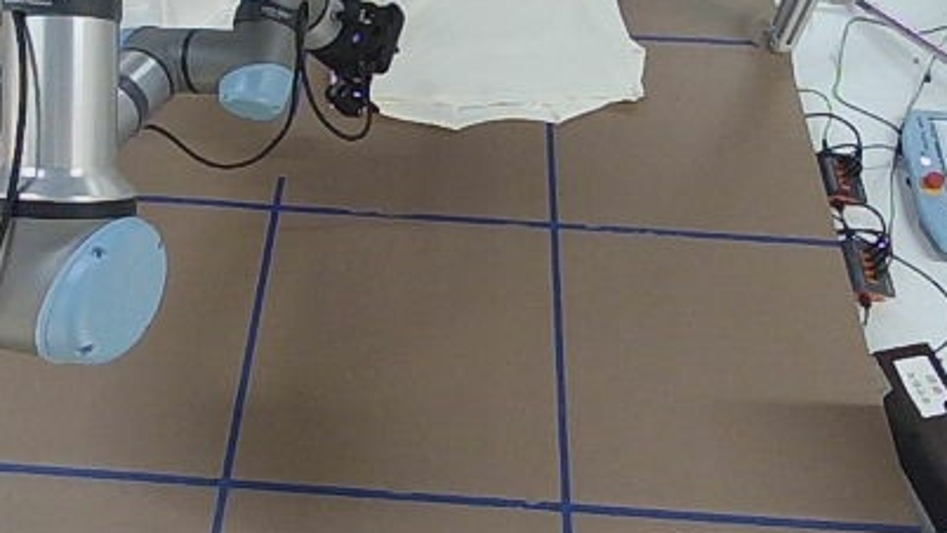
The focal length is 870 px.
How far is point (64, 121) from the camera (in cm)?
64.2
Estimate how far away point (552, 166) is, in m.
1.297
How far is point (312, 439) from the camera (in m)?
1.049
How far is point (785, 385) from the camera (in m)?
1.091
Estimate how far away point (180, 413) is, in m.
1.066
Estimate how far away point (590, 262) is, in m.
1.199
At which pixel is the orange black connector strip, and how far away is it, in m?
(868, 253), 1.276 m
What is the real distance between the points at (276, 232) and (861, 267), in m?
0.852
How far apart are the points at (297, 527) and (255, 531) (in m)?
0.048
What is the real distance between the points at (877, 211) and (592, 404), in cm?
61.5
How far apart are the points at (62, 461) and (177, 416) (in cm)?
14.1
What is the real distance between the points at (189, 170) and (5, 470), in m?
0.477
